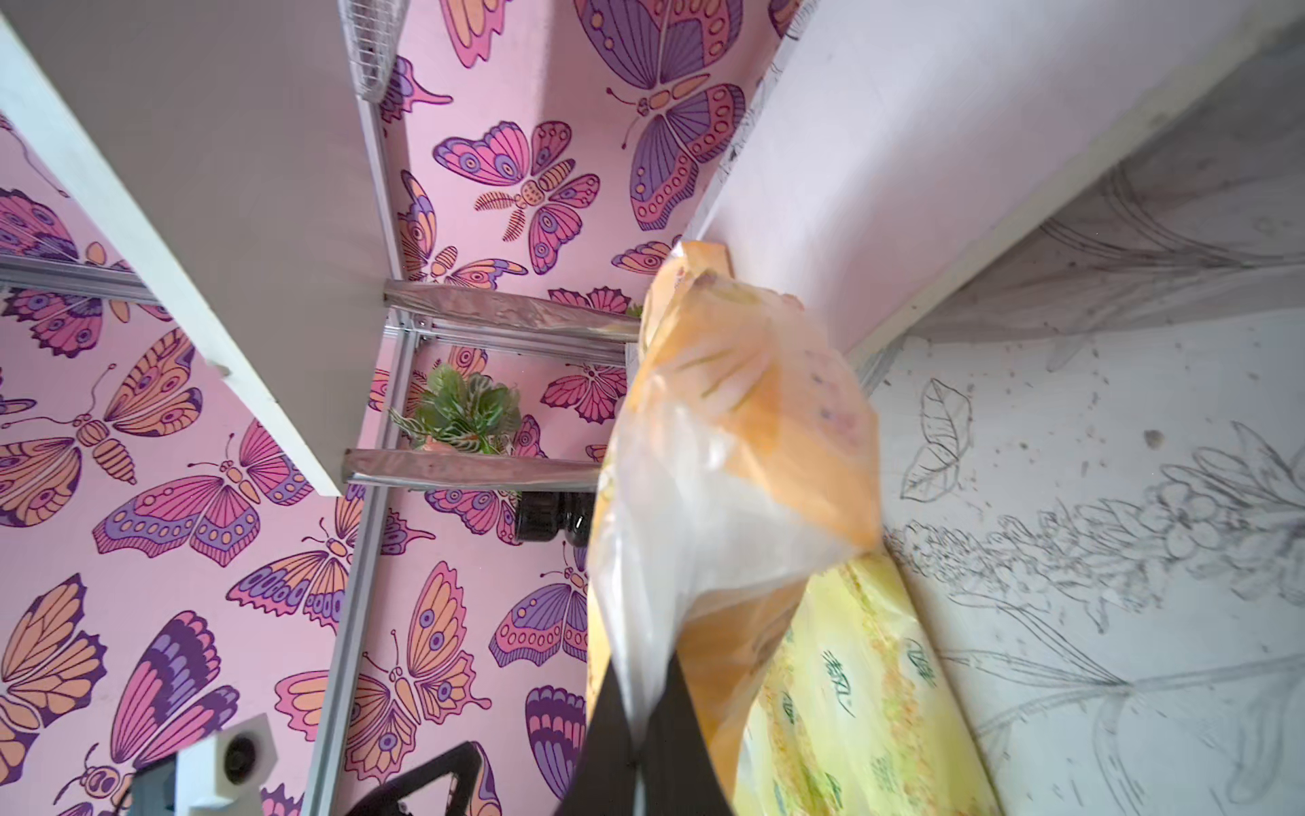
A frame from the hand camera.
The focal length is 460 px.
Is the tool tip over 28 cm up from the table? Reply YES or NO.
NO
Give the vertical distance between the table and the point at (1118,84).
6.4 cm
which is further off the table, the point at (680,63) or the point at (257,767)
the point at (257,767)
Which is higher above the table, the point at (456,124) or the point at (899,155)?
the point at (456,124)
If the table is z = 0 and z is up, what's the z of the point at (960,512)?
0.0 cm
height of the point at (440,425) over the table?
28.9 cm
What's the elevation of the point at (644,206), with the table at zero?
4.7 cm
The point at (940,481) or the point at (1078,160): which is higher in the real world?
the point at (1078,160)
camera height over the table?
23.2 cm
